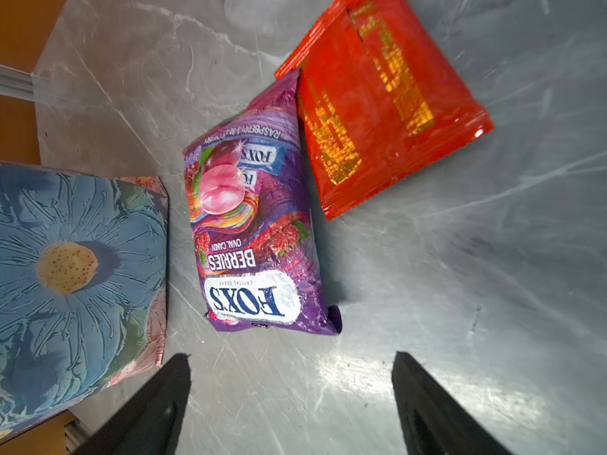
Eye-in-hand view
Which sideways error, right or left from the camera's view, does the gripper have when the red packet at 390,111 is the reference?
left

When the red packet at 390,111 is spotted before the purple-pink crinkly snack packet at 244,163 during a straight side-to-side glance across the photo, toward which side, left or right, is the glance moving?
left

